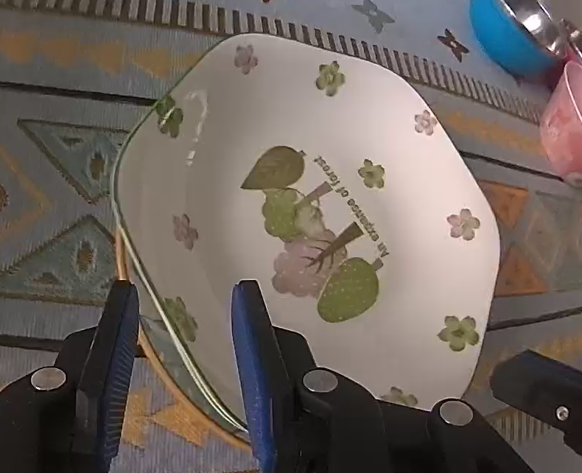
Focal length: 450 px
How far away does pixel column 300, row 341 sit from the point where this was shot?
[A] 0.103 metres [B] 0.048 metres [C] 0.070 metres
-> A
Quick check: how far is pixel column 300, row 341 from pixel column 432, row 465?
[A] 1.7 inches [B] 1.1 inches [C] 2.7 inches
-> A
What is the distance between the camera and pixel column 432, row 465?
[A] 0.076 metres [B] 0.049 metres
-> A
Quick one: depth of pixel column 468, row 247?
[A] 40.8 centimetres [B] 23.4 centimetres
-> B
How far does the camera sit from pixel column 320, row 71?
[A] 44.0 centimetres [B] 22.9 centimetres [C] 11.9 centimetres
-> B
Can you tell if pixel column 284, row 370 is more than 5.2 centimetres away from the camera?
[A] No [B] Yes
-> B
